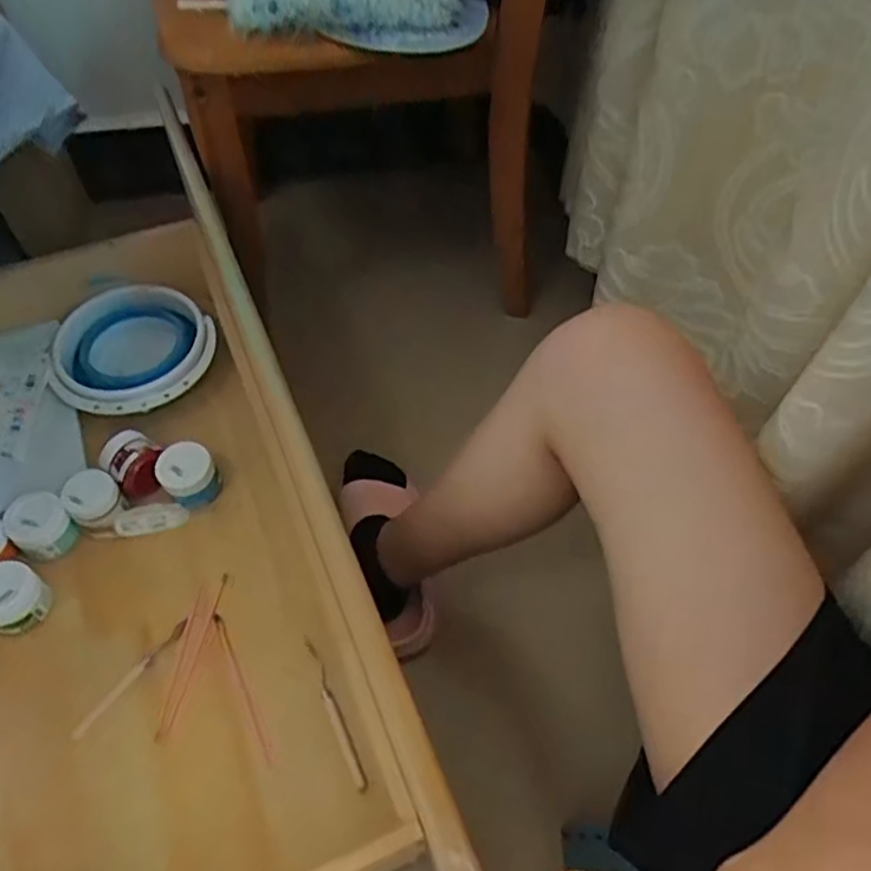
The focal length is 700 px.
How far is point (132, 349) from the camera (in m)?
0.87
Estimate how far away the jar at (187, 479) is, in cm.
81.5
